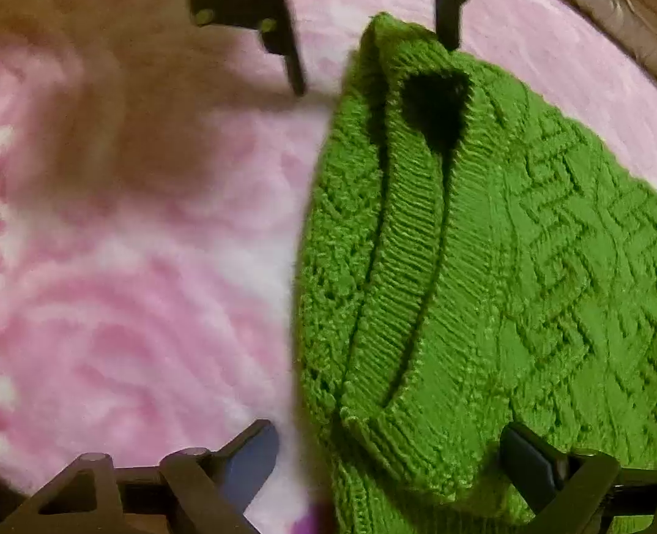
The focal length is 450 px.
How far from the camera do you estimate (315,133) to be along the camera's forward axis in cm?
23.1

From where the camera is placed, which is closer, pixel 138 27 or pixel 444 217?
pixel 444 217

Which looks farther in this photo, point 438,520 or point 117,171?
point 117,171

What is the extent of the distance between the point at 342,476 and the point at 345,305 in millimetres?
60

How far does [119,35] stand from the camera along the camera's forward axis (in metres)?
0.21

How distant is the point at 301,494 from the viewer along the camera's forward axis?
160 mm

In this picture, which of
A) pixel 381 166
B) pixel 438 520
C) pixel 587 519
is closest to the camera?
pixel 587 519

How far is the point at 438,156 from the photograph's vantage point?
19.4cm

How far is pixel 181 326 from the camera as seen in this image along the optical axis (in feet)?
0.57

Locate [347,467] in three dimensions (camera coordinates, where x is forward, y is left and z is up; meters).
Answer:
(0.131, -0.005, -0.062)

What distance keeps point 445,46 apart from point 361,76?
0.05 metres

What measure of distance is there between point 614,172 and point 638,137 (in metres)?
0.25

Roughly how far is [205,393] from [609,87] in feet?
1.76

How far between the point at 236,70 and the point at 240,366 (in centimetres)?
15.7

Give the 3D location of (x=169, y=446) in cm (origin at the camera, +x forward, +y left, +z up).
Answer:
(15.3, 6.2, -6.5)

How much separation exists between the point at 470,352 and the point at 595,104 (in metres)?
0.38

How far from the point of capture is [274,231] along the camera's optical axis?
20.4 cm

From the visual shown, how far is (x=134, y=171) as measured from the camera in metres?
0.19

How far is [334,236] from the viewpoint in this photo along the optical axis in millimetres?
174

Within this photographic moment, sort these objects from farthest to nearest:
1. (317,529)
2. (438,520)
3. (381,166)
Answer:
(381,166) > (317,529) > (438,520)

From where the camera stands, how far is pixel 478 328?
159 mm

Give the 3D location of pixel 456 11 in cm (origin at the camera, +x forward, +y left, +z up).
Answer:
(21.2, -6.5, 14.1)

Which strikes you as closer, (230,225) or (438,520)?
(438,520)
